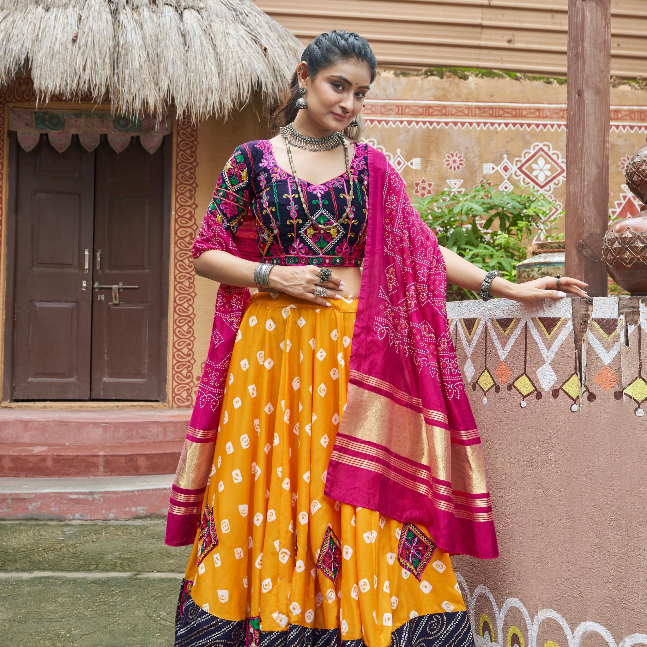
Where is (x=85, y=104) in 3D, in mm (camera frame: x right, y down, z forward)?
(-1849, -1702, 5418)

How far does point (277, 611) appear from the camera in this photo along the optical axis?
1.65 metres

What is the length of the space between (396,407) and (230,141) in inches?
174

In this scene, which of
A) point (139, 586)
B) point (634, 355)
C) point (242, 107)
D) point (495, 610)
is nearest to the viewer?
point (634, 355)

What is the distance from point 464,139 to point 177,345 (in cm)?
303

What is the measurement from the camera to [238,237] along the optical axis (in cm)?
194

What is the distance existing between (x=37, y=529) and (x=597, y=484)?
309 cm

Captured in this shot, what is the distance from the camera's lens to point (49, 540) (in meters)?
3.54

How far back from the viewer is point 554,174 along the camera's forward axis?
6.14 meters

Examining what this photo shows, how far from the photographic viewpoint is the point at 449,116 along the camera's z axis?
6.05 m

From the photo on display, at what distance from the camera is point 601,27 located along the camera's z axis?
6.33 ft

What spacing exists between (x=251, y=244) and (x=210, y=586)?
0.91 meters

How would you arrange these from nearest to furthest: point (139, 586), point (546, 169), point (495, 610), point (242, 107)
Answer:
point (495, 610) → point (139, 586) → point (242, 107) → point (546, 169)

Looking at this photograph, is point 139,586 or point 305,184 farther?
point 139,586

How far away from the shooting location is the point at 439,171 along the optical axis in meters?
6.05

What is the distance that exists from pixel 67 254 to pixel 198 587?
4469 millimetres

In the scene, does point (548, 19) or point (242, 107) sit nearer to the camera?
point (242, 107)

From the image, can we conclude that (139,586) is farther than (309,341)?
Yes

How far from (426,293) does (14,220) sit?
467 cm

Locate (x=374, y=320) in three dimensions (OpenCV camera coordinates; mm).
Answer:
(127, -7, 1732)

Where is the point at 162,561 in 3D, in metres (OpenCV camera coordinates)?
(-0.73, 1.08, 3.16)

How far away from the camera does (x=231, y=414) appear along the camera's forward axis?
1.80 m

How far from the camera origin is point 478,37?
6.21 metres
